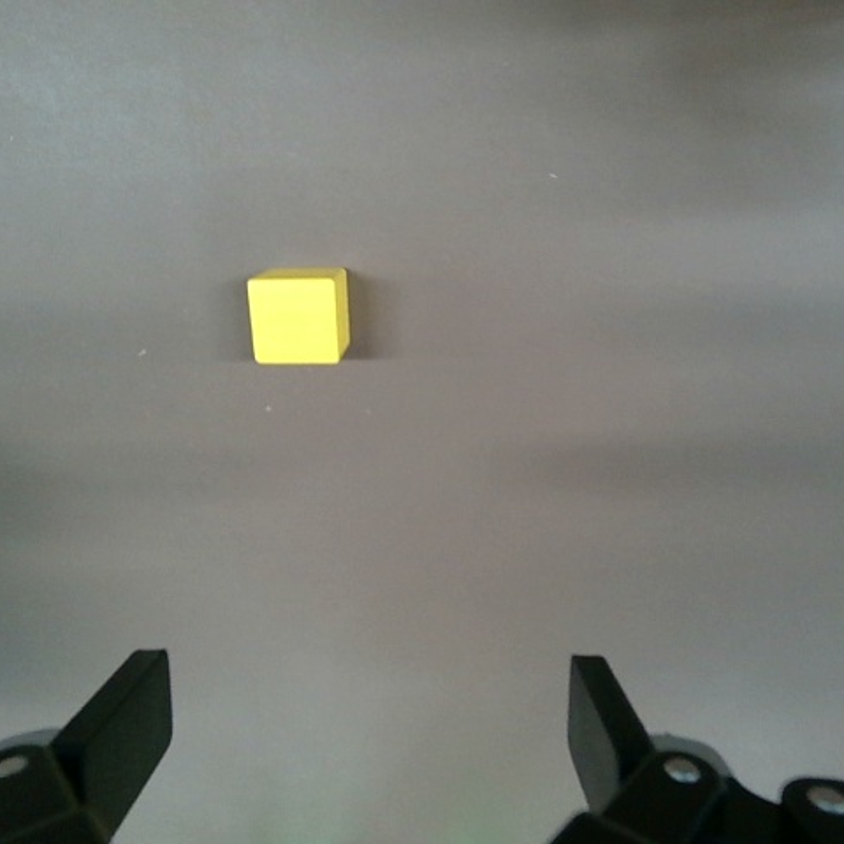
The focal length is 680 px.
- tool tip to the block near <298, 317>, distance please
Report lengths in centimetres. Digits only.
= 26.3
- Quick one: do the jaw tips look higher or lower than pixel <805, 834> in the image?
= higher
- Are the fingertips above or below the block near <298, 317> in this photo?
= below
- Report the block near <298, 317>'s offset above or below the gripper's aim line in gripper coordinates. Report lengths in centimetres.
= 9.4 up
